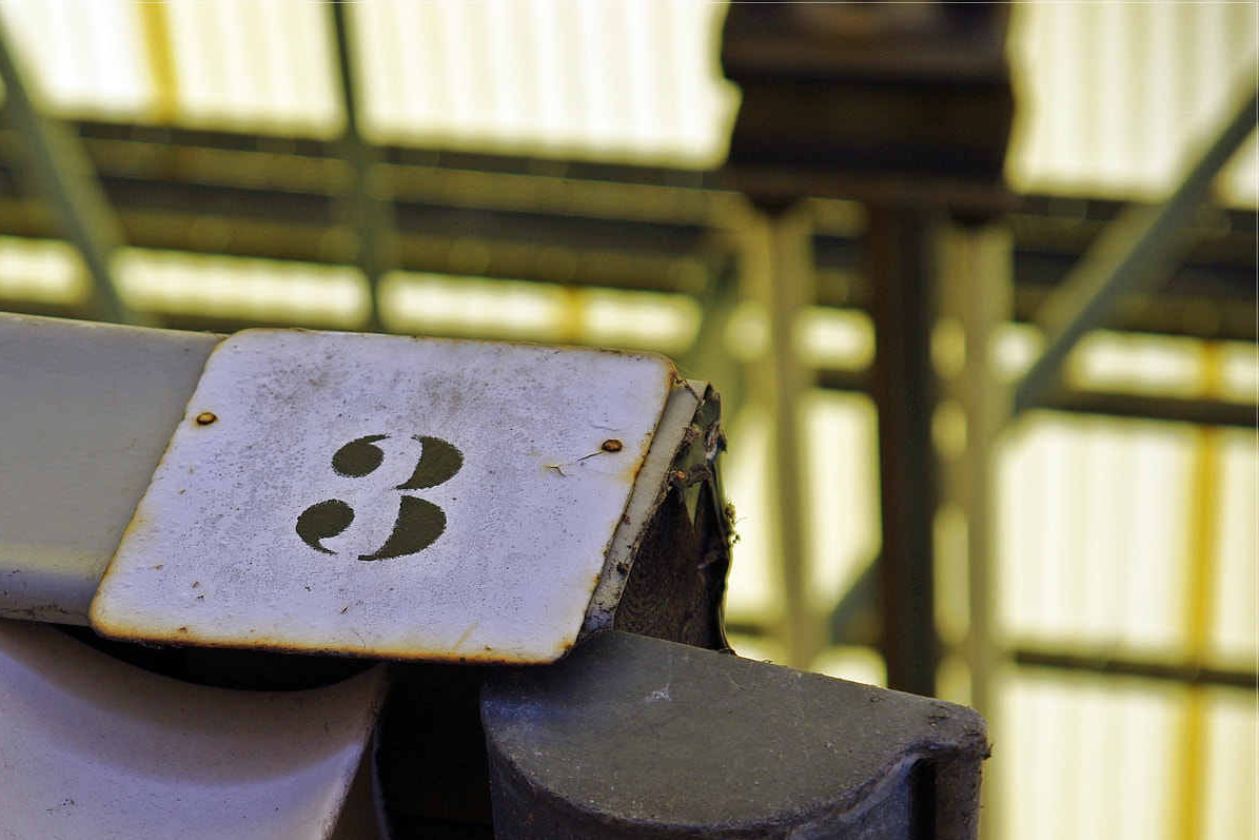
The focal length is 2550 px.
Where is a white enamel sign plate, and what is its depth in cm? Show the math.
Location: (385, 499)
Endpoints: (117, 553), (648, 448)
Apparent size = √((648 − 117)² + (553 − 448)²) = 541 px
Real size ≈ 14.5 cm
Distance = focal length × real size ÷ apparent size = 2550 × 14.5 ÷ 541 = 68.3 cm
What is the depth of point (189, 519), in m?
0.69
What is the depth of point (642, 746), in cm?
62.7
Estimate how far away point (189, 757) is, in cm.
69.4
